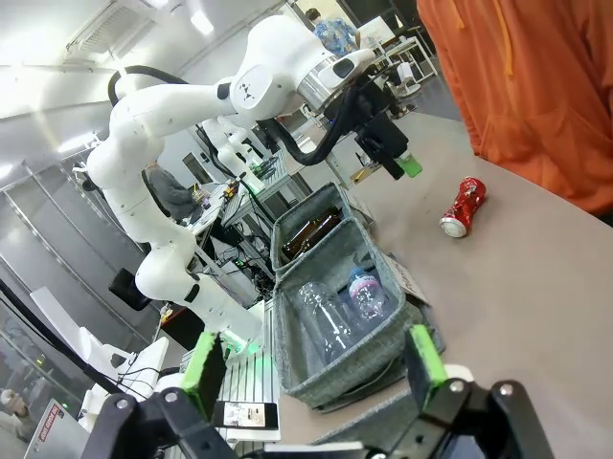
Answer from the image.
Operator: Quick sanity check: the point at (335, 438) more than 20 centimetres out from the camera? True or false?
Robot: True
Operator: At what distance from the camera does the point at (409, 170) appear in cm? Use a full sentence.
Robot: The distance between the lens and the point at (409, 170) is 48.0 centimetres.
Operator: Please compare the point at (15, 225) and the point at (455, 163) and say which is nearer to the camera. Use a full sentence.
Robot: Between the point at (15, 225) and the point at (455, 163), the one that comes first in depth is the point at (455, 163).
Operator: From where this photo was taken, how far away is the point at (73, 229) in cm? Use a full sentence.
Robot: The point at (73, 229) is at a depth of 354.9 centimetres.
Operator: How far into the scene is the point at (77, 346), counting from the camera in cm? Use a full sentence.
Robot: Looking through the camera, the point at (77, 346) is about 89.3 centimetres away.
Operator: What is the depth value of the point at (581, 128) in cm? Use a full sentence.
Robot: Relative to the camera, the point at (581, 128) sits at a depth of 45.9 centimetres.
